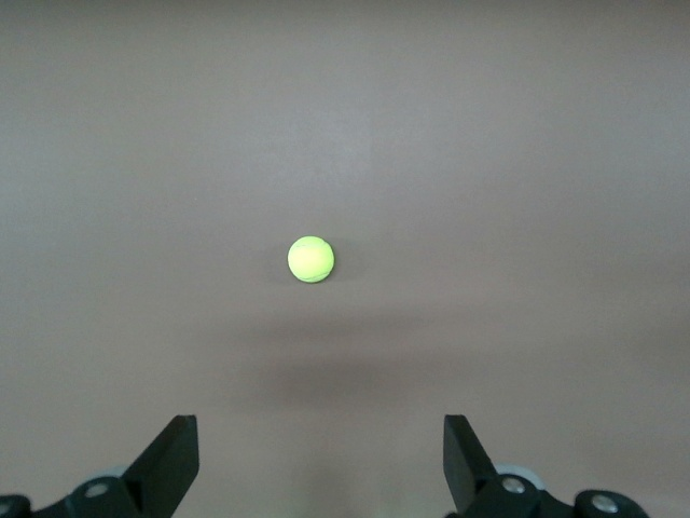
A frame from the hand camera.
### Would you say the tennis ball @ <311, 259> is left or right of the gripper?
left

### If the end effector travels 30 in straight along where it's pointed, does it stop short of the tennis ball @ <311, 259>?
no

